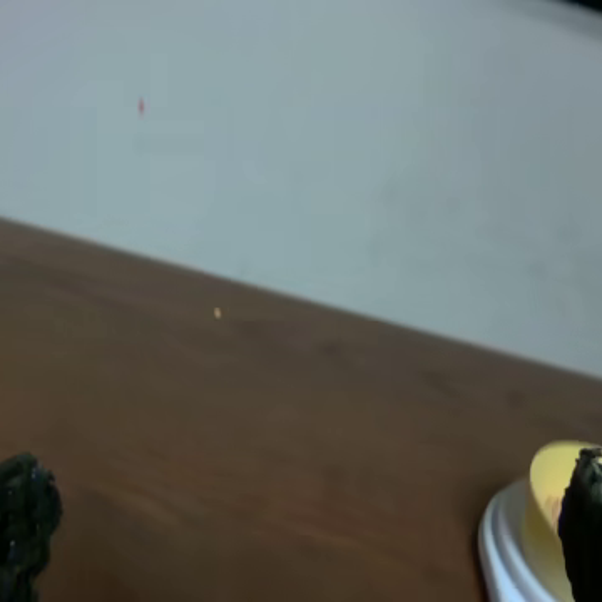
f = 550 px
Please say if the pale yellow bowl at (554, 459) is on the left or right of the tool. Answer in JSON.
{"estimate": "right"}
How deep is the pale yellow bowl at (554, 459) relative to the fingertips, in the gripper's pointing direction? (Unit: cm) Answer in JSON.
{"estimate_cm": 20.2}
